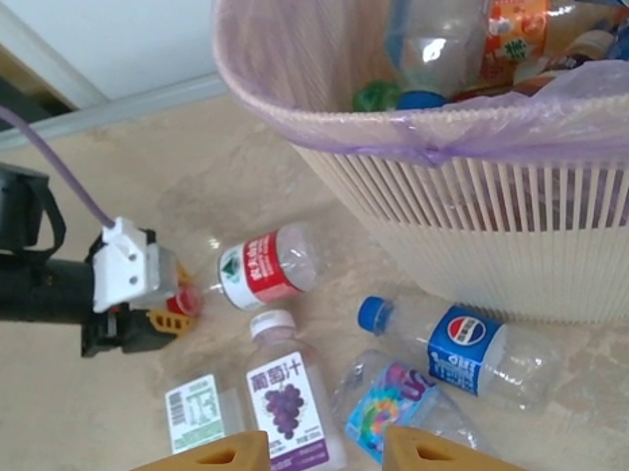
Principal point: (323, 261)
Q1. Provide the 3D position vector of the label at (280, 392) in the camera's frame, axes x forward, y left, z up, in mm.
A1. (442, 36, -109)

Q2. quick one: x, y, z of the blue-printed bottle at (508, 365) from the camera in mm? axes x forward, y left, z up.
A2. (369, -129, -72)

